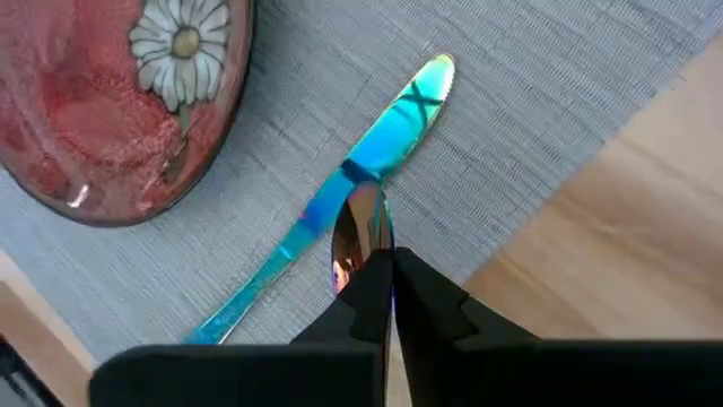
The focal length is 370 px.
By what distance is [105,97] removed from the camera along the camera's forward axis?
20.4cm

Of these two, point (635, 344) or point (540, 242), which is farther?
point (540, 242)

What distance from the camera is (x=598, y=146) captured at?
0.128 m

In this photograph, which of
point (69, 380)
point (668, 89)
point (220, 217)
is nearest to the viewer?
point (668, 89)

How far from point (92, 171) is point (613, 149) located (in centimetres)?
25.7

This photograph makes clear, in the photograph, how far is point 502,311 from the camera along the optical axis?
0.492ft

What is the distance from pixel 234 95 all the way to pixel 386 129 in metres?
0.065

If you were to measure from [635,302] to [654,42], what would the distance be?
3.50 inches

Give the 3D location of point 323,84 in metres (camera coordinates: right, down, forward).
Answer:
(-0.016, -0.054, 0.164)

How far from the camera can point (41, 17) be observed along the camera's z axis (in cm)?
20.9

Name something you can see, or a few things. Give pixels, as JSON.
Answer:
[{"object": "spoon", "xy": [360, 235]}]

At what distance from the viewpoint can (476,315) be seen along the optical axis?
0.217 ft

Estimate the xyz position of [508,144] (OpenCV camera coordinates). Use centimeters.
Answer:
(5.6, -2.3, 13.9)

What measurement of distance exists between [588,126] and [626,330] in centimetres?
7.6

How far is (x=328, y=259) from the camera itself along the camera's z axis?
0.176 meters

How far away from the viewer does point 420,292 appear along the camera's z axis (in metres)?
0.077

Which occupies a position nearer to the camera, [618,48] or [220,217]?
[618,48]

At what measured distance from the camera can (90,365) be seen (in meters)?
0.267
